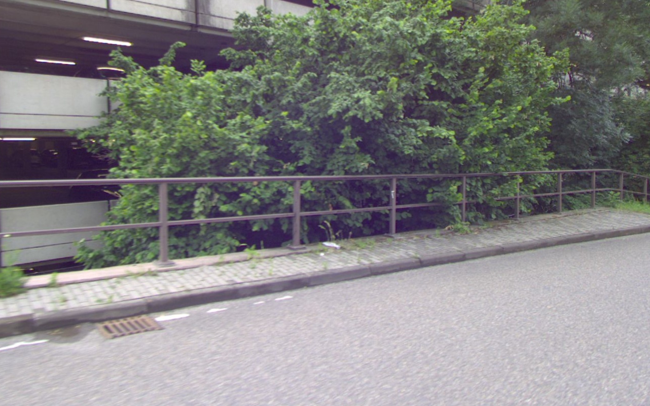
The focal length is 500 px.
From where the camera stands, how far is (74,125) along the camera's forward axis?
441 inches

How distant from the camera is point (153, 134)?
7.17 meters

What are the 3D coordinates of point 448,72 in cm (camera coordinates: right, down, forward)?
(231, -237, 954)

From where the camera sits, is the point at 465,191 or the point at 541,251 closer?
the point at 541,251

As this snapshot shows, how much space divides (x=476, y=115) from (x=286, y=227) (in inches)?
193

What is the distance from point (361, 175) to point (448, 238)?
6.37 feet

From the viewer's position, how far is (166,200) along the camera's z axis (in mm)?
7255

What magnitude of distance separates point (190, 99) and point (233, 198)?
175 cm

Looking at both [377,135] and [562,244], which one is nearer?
[377,135]

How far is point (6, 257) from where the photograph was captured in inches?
414

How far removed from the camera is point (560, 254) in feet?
28.2

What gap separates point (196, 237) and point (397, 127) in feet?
13.6

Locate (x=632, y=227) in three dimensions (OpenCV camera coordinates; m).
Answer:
(6.47, 0.48, 11.29)

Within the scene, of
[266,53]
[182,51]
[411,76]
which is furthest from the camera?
[182,51]

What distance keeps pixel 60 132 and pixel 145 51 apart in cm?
692

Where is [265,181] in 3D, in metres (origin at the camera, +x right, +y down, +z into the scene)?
(-0.91, -0.32, 7.67)

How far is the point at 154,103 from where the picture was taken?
25.3ft

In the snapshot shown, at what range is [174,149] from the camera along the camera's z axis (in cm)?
708

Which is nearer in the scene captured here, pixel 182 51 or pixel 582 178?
pixel 182 51

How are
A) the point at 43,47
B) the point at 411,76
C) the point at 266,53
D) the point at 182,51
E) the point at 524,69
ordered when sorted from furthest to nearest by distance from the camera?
the point at 182,51
the point at 43,47
the point at 266,53
the point at 524,69
the point at 411,76

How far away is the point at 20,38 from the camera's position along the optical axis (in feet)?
46.7

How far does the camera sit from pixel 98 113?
38.0 ft

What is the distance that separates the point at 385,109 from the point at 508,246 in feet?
9.78
